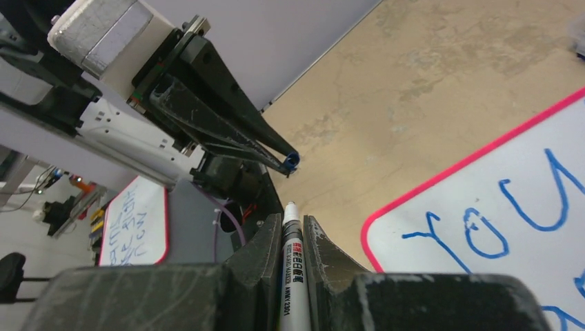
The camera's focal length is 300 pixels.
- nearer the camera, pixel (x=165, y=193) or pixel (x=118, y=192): pixel (x=165, y=193)
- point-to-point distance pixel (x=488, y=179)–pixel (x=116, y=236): 100 centimetres
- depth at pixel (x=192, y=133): 24 centimetres
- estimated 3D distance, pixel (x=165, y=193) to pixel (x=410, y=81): 69 centimetres
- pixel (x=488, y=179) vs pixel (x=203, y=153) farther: pixel (x=203, y=153)
